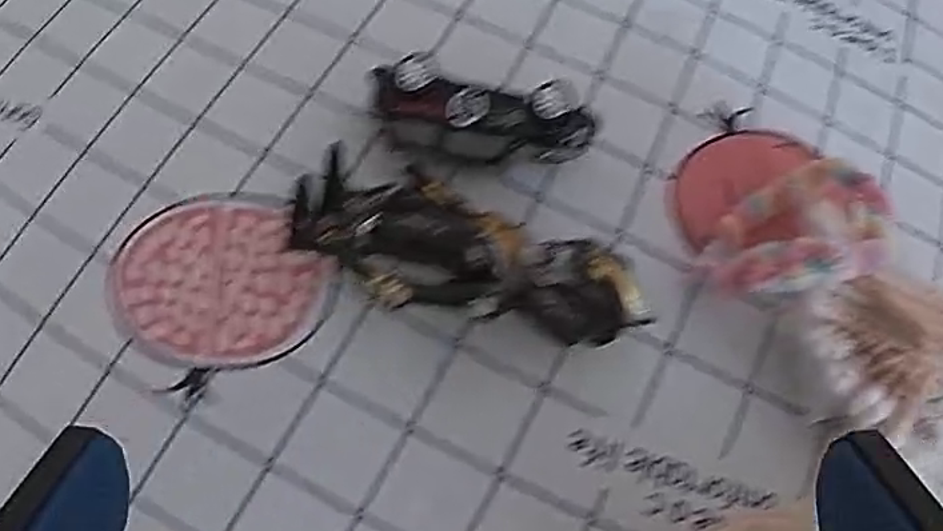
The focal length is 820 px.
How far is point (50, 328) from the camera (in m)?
0.235
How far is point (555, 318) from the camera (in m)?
0.227
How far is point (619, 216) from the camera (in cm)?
27.0
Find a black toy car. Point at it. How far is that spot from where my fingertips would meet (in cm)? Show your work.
Where the fingertips would meet: at (465, 414), depth ≈ 13.1 cm
Black toy car: at (430, 112), depth ≈ 25.1 cm
Forward = object depth - fingertip depth = 25.1 - 13.1 = 12.0 cm
Right of the fingertips ≈ -1.1 cm
Down from the fingertips ≈ -6.2 cm
Straight-line distance = sqrt(forward^2 + right^2 + down^2) = sqrt(12.0^2 + (-1.1)^2 + (-6.2)^2) = 13.6 cm
